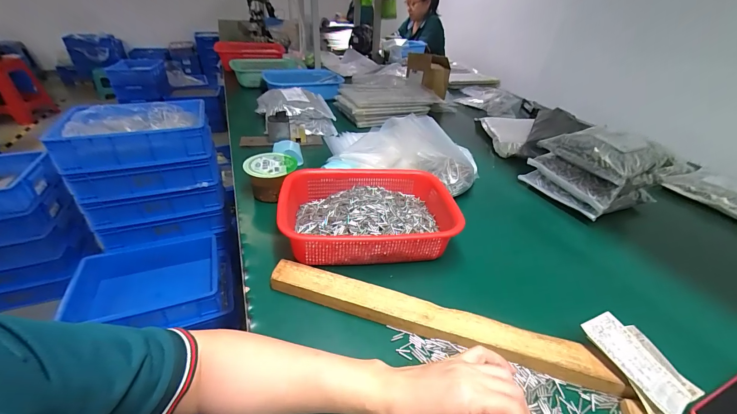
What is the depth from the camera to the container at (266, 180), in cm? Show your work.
Opposite edges: (242, 165), (297, 165)
Real size across the line of sight ~ 11.1 cm
Size in pixels = 297 - 242 = 55 px
Focal length ~ 320 px
Depth = focal length * real size / size in pixels = 320 * 11.1 / 55 = 64.6 cm
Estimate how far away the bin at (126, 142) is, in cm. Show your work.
Opposite edges: (42, 143), (209, 125)
Real size across the line of sight ~ 55.8 cm
Size in pixels = sqrt((209 - 42)**2 + (143 - 125)**2) = 168 px
Depth = focal length * real size / size in pixels = 320 * 55.8 / 168 = 106.3 cm
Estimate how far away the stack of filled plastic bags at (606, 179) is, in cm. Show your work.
Opposite edges: (542, 140), (653, 200)
Real size across the line of sight ~ 27.5 cm
Size in pixels = sqrt((653 - 542)**2 + (200 - 140)**2) = 126 px
Depth = focal length * real size / size in pixels = 320 * 27.5 / 126 = 69.8 cm
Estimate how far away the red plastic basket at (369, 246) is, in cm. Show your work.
Opposite edges: (275, 216), (464, 217)
Real size across the line of sight ~ 33.0 cm
Size in pixels = sqrt((464 - 275)**2 + (217 - 216)**2) = 189 px
Depth = focal length * real size / size in pixels = 320 * 33.0 / 189 = 55.9 cm
